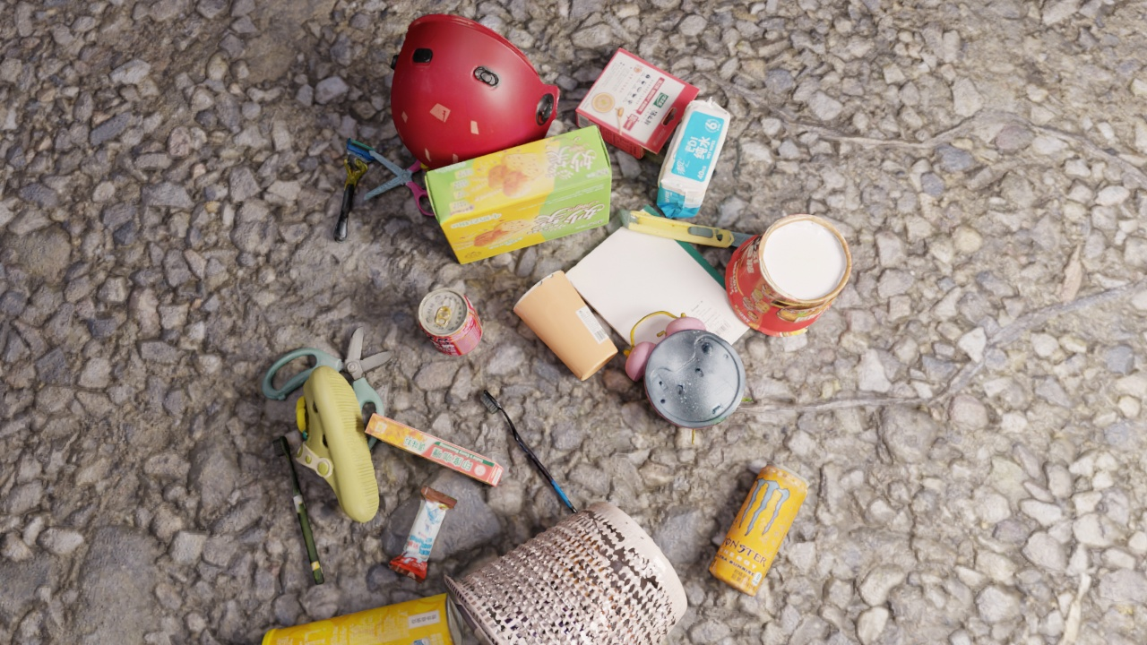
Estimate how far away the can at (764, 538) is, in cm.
94.1
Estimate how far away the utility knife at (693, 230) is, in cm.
105.7
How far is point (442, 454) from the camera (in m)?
0.957
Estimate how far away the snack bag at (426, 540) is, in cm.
97.1
